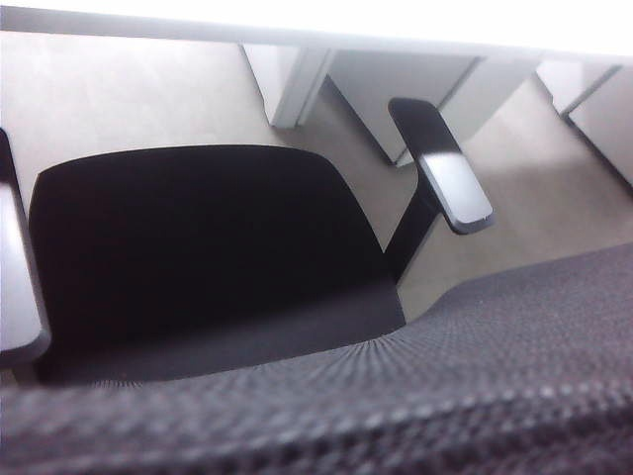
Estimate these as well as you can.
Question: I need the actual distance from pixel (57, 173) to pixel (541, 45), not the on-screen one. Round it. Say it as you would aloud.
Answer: Sixty-nine centimetres.

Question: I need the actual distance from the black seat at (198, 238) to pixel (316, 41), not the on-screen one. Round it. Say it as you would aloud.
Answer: Twenty-seven centimetres.

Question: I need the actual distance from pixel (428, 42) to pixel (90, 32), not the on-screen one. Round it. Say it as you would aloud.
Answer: Thirty-nine centimetres.

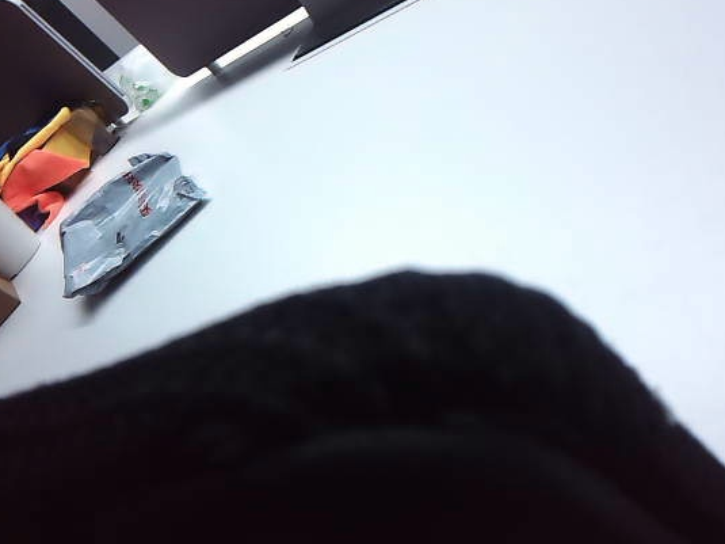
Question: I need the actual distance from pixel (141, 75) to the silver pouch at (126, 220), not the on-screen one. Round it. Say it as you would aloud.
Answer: Ninety-one centimetres.

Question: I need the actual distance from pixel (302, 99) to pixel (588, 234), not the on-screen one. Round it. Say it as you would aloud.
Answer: Fifty-six centimetres.

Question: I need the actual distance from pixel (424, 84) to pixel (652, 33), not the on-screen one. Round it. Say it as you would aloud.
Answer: Twenty-three centimetres.

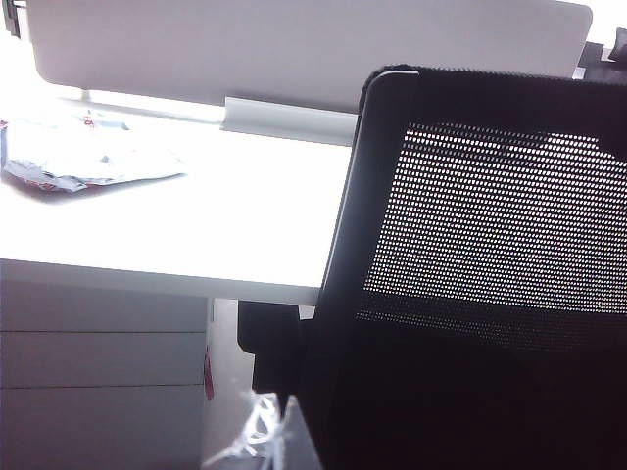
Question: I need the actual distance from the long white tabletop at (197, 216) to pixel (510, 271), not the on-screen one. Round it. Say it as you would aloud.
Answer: Thirty-nine centimetres.

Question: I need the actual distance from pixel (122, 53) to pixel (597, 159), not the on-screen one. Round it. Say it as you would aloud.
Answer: One hundred six centimetres.

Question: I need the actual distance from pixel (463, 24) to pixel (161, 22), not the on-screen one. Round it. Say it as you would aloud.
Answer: Sixty-nine centimetres.

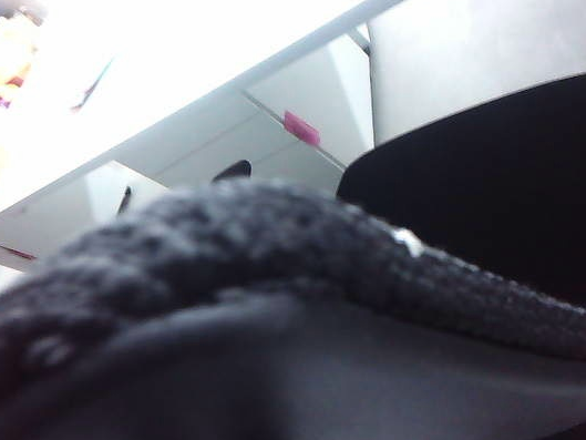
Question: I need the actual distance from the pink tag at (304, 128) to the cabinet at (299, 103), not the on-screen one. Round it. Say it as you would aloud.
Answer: Eight centimetres.

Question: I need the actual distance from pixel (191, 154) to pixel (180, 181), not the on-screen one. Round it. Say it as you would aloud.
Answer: Thirteen centimetres.

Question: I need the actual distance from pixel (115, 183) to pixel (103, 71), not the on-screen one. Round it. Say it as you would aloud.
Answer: One hundred forty-five centimetres.

